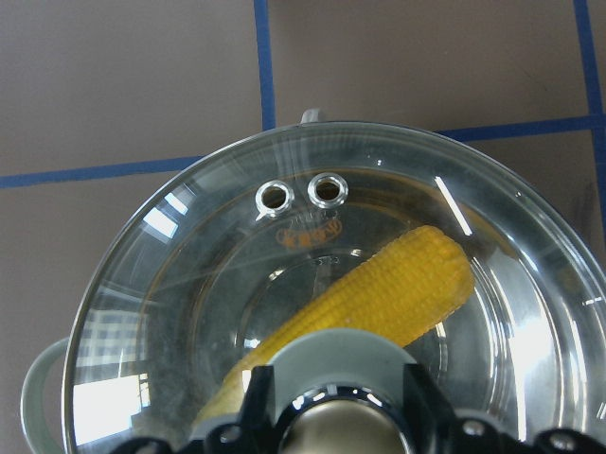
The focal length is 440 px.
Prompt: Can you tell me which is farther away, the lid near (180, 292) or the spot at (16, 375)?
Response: The spot at (16, 375).

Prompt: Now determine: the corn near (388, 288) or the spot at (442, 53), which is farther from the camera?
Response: The spot at (442, 53).

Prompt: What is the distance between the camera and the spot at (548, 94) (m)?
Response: Around 0.320 m.

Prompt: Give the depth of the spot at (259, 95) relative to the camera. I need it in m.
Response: Around 0.336 m.

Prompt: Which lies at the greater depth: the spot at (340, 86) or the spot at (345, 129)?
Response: The spot at (340, 86).

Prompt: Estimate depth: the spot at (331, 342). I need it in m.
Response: Around 0.160 m.

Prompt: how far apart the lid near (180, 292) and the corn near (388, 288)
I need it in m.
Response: Around 0.120 m.

